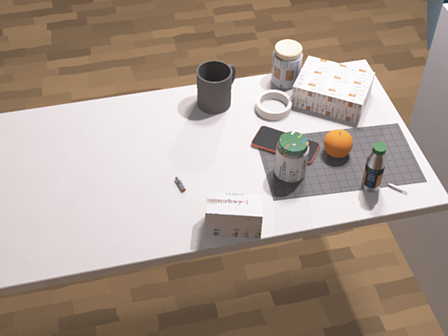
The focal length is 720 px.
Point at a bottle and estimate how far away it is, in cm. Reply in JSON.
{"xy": [374, 168], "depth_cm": 162.8}
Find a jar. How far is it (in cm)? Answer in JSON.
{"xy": [286, 63], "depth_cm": 187.1}
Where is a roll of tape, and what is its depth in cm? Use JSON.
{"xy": [276, 96], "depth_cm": 190.5}
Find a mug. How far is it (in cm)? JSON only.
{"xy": [214, 92], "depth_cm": 181.0}
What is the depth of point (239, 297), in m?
2.387
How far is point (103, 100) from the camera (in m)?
1.897
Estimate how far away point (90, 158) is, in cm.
175.0
